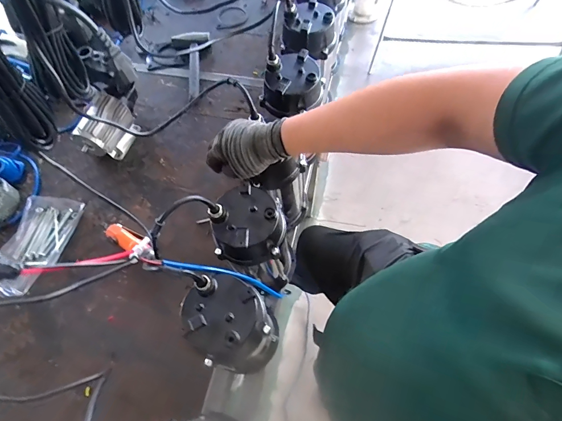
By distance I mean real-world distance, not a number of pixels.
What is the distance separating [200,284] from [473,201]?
4.921ft

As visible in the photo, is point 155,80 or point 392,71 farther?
point 392,71

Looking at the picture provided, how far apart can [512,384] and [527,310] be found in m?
0.050

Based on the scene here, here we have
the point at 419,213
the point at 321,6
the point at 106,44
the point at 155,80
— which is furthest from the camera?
the point at 419,213

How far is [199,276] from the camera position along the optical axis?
18.33 inches

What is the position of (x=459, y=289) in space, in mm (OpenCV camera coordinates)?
(159, 72, 323)

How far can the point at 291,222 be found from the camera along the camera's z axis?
797 millimetres

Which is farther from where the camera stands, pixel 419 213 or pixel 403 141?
pixel 419 213

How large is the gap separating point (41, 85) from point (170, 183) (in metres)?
0.378

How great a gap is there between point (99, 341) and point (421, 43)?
2043mm

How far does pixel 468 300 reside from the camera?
0.304m

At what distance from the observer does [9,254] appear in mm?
757

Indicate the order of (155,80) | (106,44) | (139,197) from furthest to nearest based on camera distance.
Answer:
(155,80) > (139,197) > (106,44)

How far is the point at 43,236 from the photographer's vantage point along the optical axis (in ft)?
2.586

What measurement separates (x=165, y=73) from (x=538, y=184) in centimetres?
101.3

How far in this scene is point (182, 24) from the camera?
3.670 feet

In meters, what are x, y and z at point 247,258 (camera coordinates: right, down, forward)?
(-0.057, 0.078, 0.564)

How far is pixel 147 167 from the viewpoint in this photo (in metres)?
0.890

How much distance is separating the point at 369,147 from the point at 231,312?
0.299 meters

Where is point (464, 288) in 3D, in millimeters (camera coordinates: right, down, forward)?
(161, 69, 317)

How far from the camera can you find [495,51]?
6.292 feet

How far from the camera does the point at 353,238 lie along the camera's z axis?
0.795 metres

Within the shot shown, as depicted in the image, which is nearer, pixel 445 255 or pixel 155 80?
pixel 445 255
